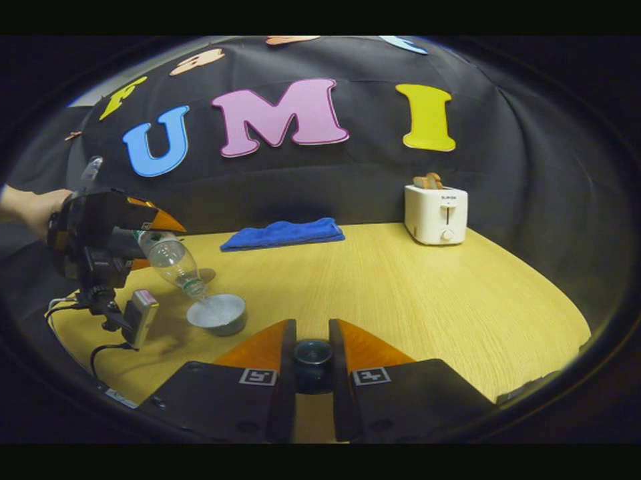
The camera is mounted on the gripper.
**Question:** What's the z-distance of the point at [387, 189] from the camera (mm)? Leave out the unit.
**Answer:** 603

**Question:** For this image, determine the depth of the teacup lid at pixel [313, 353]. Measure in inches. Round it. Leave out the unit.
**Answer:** 4

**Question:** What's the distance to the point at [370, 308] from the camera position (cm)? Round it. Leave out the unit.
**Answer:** 29

